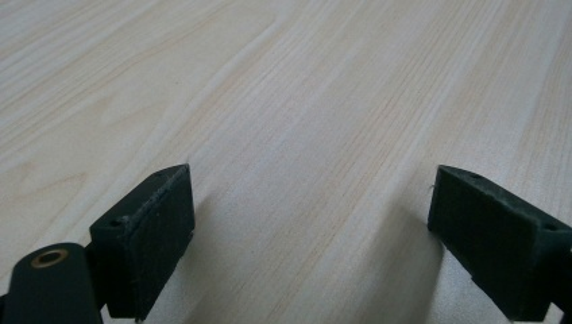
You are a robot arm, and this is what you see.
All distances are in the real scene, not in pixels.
Kindly provide the distance between the spot at pixel (526, 24) and the spot at pixel (346, 222). Round it. Don't use digits.

fifteen centimetres

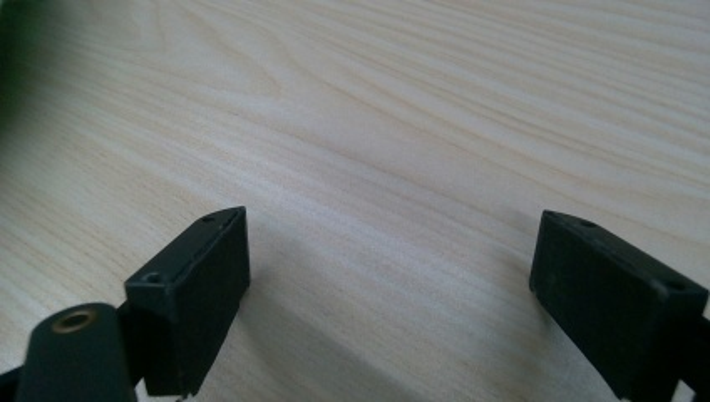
Kindly provide the distance between the spot at pixel (699, 139) and the spot at pixel (514, 64). Round it. Don't use digits.

seven centimetres

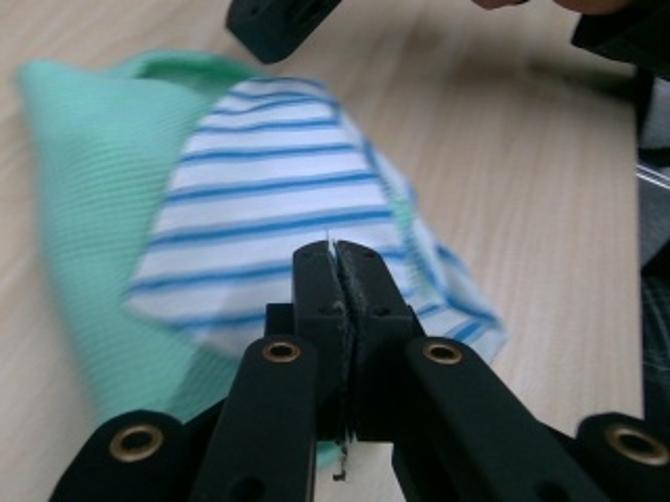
Kindly provide the distance between the spot at pixel (465, 88) and the spot at pixel (3, 341). Round it. Don't use digits.

twenty-four centimetres

